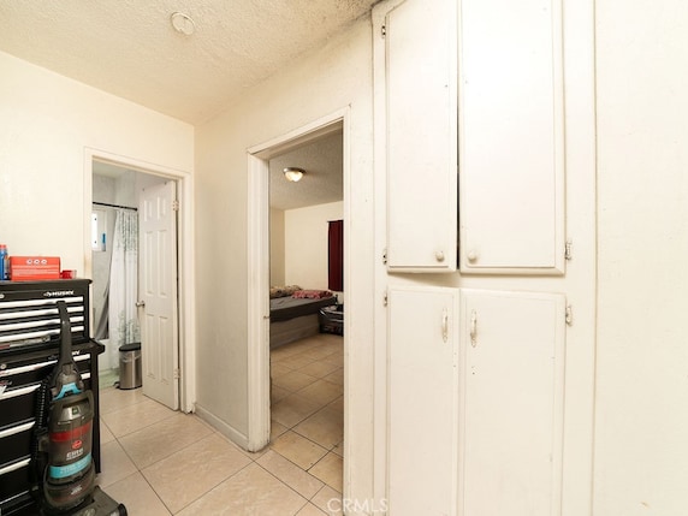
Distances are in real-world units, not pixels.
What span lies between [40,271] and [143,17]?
1.47 meters

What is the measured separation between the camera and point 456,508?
1.11 metres

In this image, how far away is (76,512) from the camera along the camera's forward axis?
1.23m

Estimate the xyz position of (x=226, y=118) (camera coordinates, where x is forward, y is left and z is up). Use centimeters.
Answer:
(212, 94, 111)

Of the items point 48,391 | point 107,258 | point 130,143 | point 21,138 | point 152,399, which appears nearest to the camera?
point 48,391

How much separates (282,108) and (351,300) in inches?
51.5

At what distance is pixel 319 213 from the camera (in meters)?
6.11

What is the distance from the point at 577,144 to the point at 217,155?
2265mm

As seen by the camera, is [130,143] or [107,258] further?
[107,258]

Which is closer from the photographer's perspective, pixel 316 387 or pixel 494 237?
pixel 494 237

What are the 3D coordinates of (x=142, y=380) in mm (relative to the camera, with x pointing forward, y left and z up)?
(2775, 2123, -1285)

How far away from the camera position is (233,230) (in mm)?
2036

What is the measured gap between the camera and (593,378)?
90cm

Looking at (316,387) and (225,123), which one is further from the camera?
(316,387)

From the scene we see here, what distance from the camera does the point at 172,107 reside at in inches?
83.6

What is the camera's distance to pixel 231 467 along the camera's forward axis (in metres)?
1.76

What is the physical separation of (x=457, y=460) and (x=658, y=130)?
1.30 meters

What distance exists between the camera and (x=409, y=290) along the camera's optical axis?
1233 mm

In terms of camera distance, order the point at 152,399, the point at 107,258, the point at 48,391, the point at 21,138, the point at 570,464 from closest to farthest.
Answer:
the point at 570,464 < the point at 48,391 < the point at 21,138 < the point at 152,399 < the point at 107,258

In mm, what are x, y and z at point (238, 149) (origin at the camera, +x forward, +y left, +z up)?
(2008, 797, 813)

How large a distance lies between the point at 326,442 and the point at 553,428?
63.9 inches

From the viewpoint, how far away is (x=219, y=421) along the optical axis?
2125mm

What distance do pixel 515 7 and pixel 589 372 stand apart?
1271 millimetres
